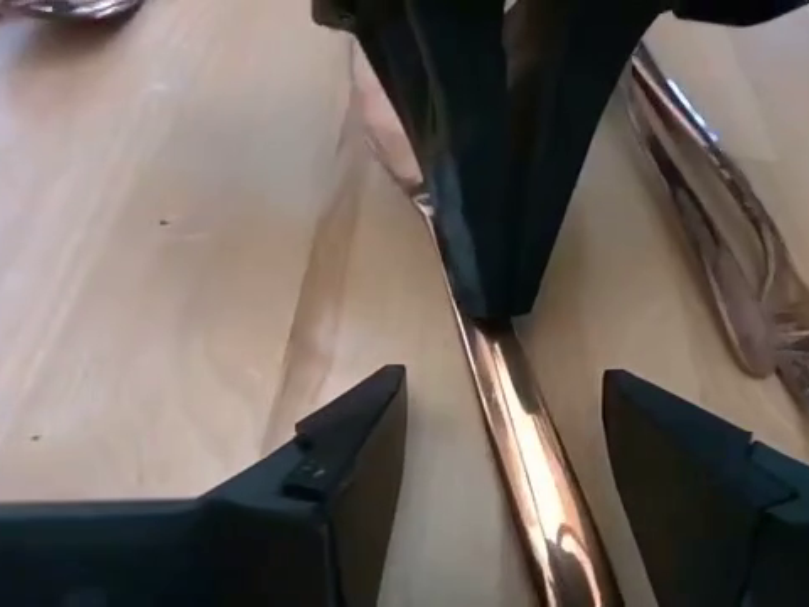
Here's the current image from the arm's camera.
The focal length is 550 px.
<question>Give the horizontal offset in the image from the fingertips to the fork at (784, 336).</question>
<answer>7.2 centimeters right</answer>
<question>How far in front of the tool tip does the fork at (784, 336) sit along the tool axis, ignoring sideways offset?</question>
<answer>3.1 centimeters</answer>
